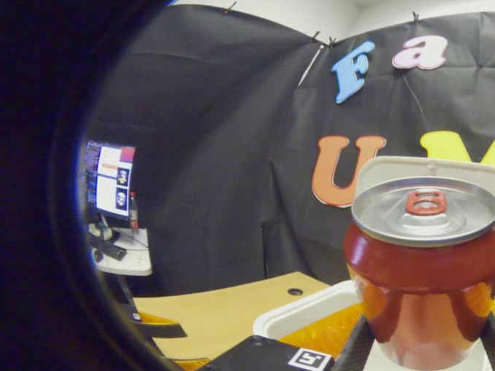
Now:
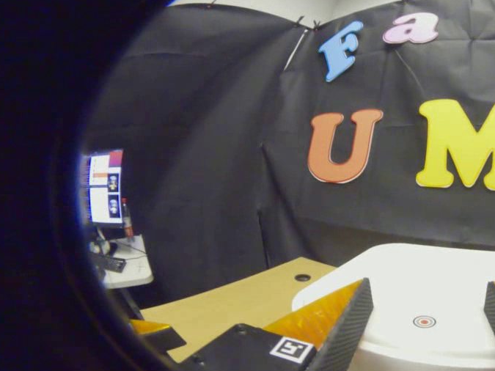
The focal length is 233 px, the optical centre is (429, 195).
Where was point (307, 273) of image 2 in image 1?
[300, 287]
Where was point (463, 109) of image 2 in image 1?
[464, 143]
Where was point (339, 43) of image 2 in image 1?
[351, 64]
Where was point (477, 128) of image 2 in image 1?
[475, 164]
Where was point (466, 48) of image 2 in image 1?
[472, 76]
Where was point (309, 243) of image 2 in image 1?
[307, 259]
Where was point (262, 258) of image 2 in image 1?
[261, 268]
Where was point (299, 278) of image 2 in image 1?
[292, 291]
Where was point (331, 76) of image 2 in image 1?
[340, 98]
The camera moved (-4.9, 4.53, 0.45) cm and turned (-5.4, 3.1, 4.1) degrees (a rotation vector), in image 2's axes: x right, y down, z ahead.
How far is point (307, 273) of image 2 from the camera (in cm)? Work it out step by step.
Same point in image 1: (300, 287)
Lens distortion: too large to triangulate
Estimated depth ≈ 69.7 cm
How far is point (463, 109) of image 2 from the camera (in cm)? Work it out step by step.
Same point in image 1: (464, 143)
Lens distortion: too large to triangulate
Estimated depth ≈ 65.1 cm
